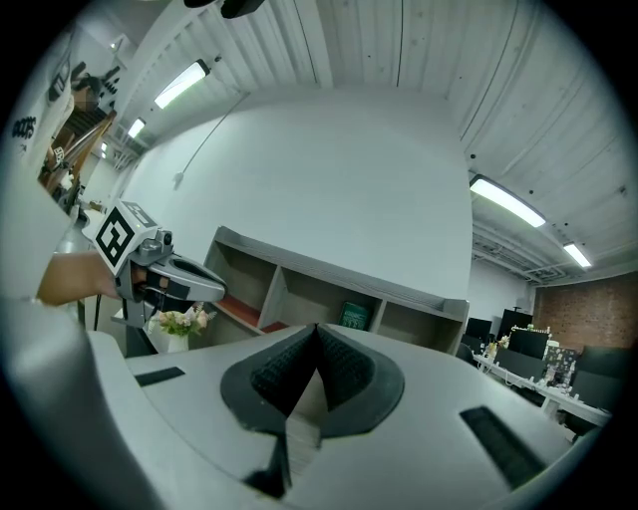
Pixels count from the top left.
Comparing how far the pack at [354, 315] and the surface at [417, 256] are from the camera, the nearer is the pack at [354, 315].
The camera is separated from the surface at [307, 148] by 722 mm.
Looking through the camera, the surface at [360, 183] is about 613 mm away.
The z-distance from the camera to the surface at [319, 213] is 615 mm.
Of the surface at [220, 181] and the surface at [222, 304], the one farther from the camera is the surface at [220, 181].
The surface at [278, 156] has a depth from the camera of 749 mm.
